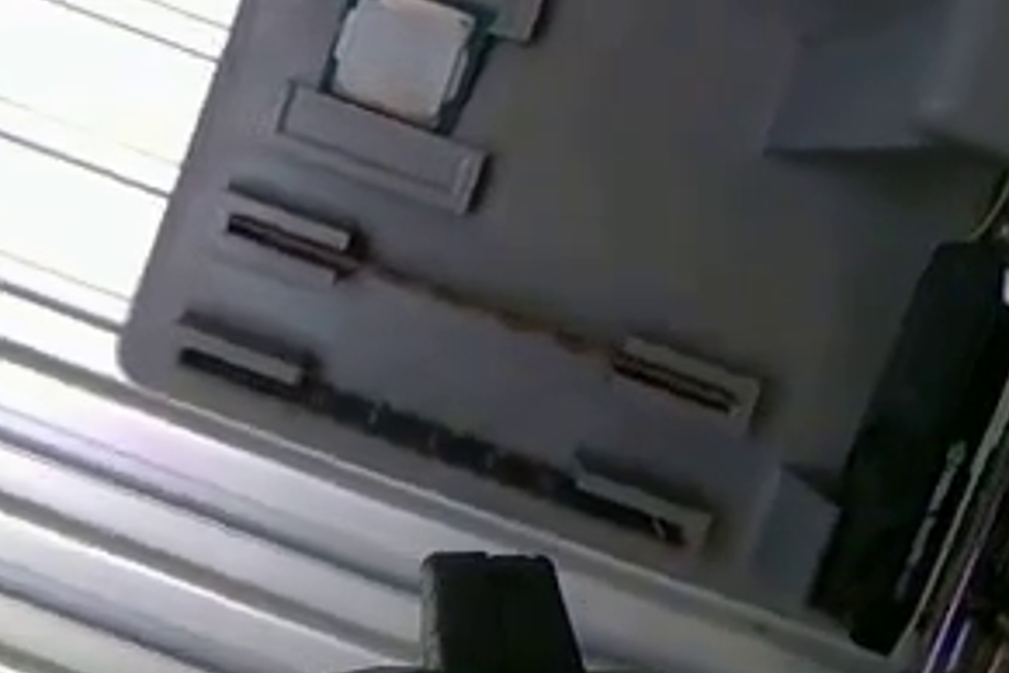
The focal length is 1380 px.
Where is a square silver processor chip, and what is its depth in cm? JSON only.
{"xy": [403, 53], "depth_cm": 35.3}
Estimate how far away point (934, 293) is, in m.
0.32
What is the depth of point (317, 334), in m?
0.36
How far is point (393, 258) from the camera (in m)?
0.36
